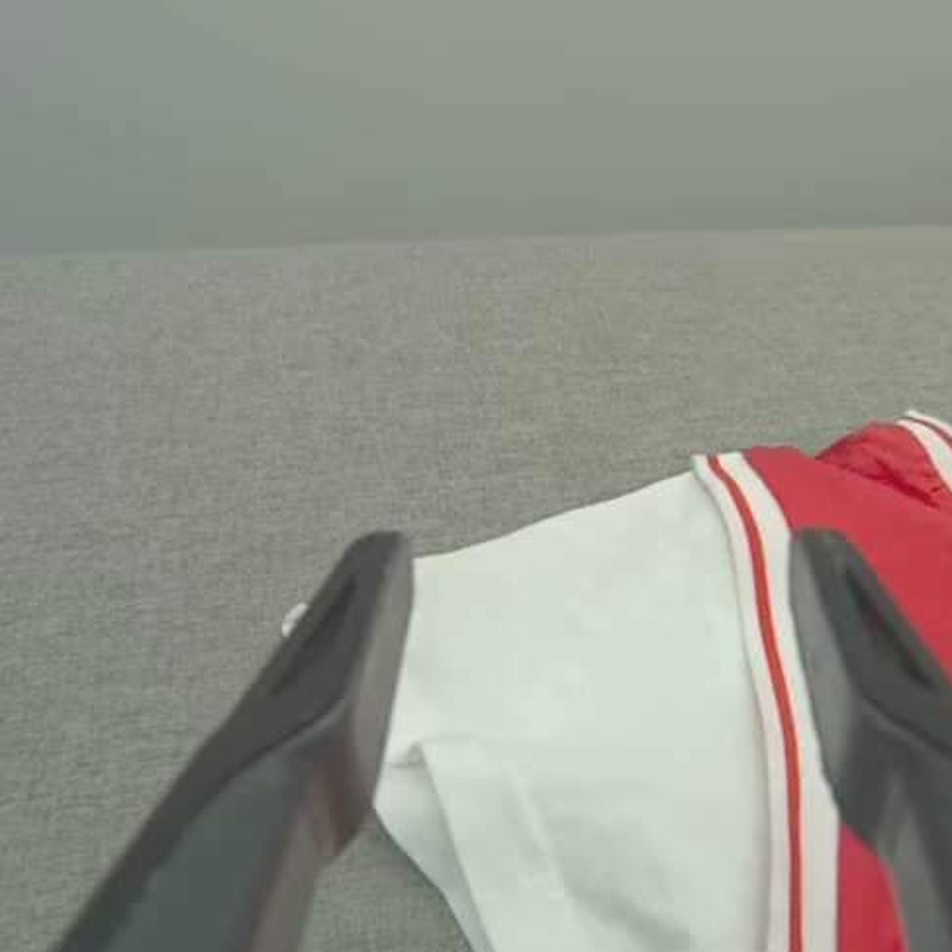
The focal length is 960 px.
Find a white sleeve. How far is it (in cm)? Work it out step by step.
Position in the image: (569, 804)
Endpoints: (387, 825), (757, 730)
Size in the image = √((757 − 387)² + (825 − 730)²) = 382 px
Actual size ≈ 8.8 cm
Depth = focal length × actual size / size in the image = 960 × 8.8 / 382 = 22.1 cm
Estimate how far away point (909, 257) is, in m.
0.415
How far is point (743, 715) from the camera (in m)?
0.231
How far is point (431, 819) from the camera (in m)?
0.207
